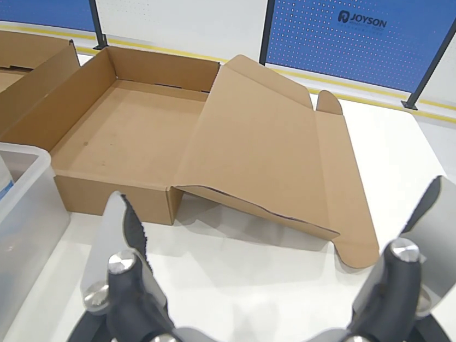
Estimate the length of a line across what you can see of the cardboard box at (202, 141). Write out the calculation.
Real size ≈ 48.1 cm
Edges: (32, 108), (358, 173)
Size in the image = √((358 − 32)² + (173 − 108)²) = 332 px
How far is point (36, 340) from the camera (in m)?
0.217
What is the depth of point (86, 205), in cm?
29.5
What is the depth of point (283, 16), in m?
2.101
